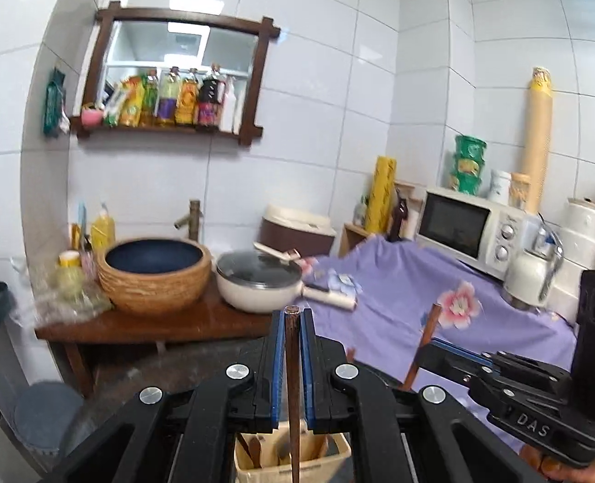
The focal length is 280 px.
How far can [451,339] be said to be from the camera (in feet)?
2.505

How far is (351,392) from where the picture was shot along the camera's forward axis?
7.2 centimetres

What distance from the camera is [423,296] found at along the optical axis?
92.7cm

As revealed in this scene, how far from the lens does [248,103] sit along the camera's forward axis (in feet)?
3.315

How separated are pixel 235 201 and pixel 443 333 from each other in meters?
0.942

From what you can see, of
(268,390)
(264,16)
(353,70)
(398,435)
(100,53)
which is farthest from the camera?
(353,70)

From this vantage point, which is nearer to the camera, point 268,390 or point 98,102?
point 268,390

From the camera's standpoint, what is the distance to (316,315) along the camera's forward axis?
2.909 feet

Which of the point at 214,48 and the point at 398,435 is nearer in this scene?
the point at 398,435

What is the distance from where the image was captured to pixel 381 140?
1374 millimetres

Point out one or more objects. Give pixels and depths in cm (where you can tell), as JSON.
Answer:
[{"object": "dark wooden chopstick", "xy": [293, 400]}, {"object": "purple floral cloth", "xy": [432, 299]}, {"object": "white microwave", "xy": [469, 230], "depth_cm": 89.1}, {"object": "lidded cream pan", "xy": [260, 287], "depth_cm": 80.0}, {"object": "woven-look basin", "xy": [154, 274]}, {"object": "wooden counter", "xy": [148, 326], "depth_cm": 68.2}]

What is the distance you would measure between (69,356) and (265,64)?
4.253 ft

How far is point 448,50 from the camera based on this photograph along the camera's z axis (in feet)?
3.128

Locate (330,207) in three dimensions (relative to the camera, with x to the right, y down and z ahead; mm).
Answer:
(160, -168, 1362)

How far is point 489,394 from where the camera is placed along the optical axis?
107 mm

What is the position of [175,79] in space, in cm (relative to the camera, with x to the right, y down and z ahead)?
(-44.1, -59.2, 83.3)

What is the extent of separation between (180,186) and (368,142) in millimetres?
929

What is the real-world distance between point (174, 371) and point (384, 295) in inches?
28.74
